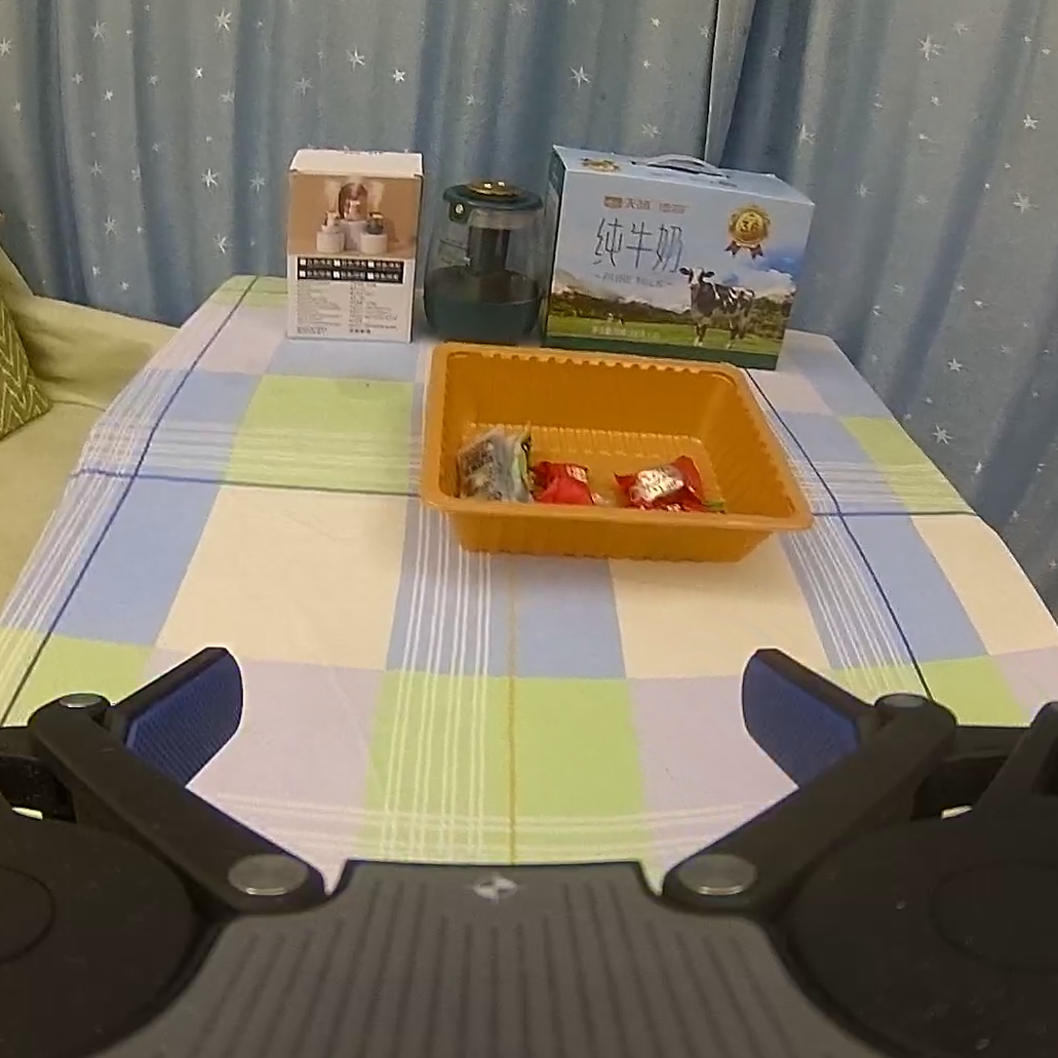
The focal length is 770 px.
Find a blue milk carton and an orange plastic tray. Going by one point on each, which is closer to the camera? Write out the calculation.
Blue milk carton: at (677, 259), depth ≈ 77.6 cm
Orange plastic tray: at (759, 425), depth ≈ 60.3 cm
Compare the depths: 60.3 < 77.6
Closer to the camera: orange plastic tray
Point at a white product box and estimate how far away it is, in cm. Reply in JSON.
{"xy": [355, 245], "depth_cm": 75.4}
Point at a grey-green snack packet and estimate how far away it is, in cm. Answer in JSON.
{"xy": [492, 463], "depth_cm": 56.8}
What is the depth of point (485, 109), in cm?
97.9
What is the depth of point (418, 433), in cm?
67.0
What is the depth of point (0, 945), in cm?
4.3
